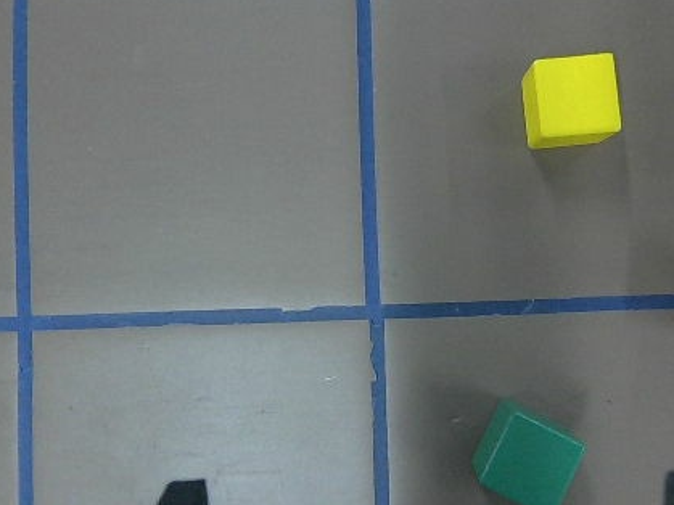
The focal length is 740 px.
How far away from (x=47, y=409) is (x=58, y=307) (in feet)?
0.23

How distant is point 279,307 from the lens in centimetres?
51.0

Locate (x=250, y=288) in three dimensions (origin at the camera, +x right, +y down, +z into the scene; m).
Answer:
(-0.059, 0.024, 0.512)

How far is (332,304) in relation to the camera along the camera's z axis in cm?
50.7

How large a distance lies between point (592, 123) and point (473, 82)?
0.295 ft

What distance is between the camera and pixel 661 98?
491 millimetres

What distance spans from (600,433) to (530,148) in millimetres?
196

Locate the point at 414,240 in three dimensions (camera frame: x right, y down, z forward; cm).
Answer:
(5.3, -0.8, 50.3)

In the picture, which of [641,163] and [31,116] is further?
[31,116]

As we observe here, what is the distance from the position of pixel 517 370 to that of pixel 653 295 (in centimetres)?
10.5

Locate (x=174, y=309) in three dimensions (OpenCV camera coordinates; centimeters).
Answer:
(-11.0, 3.9, 51.6)

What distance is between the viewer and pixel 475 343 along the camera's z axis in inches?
19.65

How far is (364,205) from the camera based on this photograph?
50.6 centimetres

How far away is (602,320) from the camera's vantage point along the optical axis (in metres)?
0.49

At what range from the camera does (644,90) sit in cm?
49.2

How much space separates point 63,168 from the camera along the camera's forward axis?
522 millimetres

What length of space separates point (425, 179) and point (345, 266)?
0.08 m

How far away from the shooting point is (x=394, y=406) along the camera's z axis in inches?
19.80

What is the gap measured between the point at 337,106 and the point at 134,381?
233mm
